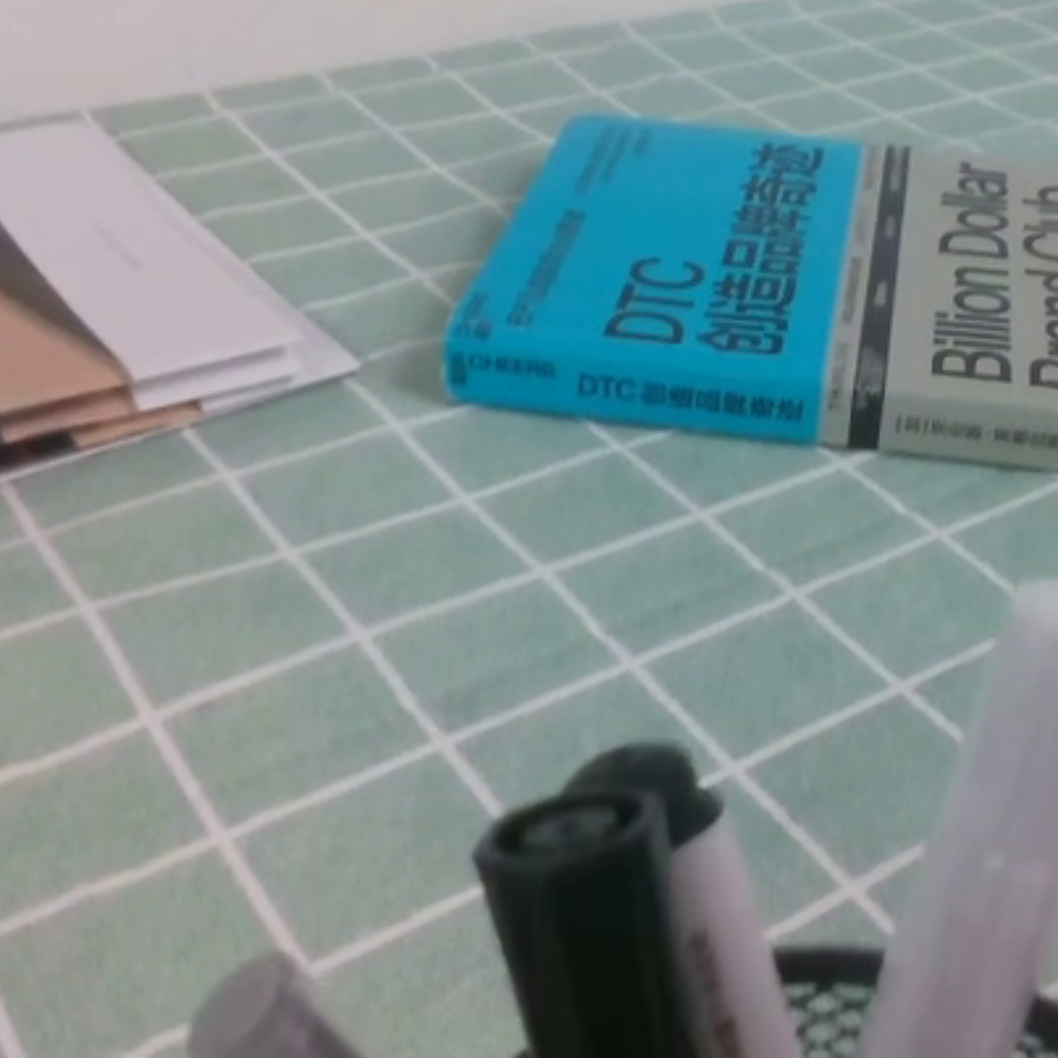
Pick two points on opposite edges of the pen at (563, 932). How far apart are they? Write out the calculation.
Actual size ≈ 1.7 cm
Edge pixels: (499, 940), (668, 920)
Size in pixels = √((668 - 499)² + (940 - 920)²) = 170 px
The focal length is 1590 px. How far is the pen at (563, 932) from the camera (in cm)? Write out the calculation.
Depth = focal length · actual size / size in pixels = 1590 · 1.7 / 170 = 15.9 cm
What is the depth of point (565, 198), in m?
0.528
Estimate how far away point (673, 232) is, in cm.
51.1
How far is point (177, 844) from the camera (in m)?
0.309
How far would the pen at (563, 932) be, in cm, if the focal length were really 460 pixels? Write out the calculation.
Depth = focal length · actual size / size in pixels = 460 · 1.7 / 170 = 4.6 cm
